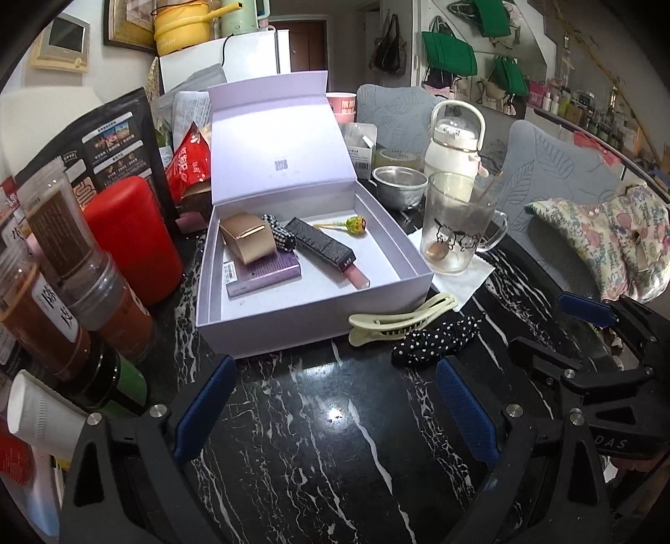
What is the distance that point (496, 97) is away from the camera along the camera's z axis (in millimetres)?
1511

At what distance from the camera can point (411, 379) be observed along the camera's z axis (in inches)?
8.52

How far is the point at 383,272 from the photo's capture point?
1.015ft

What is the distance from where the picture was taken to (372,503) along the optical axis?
0.463 ft

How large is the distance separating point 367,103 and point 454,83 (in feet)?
4.355

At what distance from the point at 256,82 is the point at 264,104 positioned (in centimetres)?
4.9

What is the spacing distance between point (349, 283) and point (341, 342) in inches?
3.03

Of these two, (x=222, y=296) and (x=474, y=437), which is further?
(x=222, y=296)

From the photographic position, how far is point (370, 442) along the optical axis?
0.586 feet

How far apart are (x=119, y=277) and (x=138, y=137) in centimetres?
22.5

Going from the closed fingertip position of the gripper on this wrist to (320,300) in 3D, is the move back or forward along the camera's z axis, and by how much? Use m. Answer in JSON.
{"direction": "forward", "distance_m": 0.078}

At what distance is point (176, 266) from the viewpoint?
29.8cm

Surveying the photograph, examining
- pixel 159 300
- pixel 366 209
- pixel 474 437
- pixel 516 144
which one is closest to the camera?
pixel 474 437

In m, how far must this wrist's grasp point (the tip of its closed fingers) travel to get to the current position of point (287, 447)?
0.115

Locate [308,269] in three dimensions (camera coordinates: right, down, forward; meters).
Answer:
(-0.031, -0.017, 0.314)

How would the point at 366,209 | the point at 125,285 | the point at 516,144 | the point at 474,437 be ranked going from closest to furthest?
the point at 474,437 < the point at 125,285 < the point at 366,209 < the point at 516,144

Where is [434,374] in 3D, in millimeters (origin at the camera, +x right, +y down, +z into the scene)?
(95, 85, 218)

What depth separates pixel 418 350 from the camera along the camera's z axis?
0.702ft

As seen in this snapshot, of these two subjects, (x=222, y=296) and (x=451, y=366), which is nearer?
(x=451, y=366)

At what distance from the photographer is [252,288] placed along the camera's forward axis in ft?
0.940

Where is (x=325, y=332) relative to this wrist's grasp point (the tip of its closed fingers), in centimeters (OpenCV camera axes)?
(-0.8, 1.1, 11.0)

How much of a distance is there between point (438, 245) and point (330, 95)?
1.397ft

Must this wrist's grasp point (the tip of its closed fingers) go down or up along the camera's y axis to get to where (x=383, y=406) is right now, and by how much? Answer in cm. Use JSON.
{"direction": "down", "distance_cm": 7.1}

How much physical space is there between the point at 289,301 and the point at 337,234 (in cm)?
13.6

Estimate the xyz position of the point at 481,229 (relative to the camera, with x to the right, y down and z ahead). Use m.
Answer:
(0.165, -0.060, 0.249)

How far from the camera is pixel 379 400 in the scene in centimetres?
20.5

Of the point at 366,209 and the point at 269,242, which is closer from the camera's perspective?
the point at 269,242
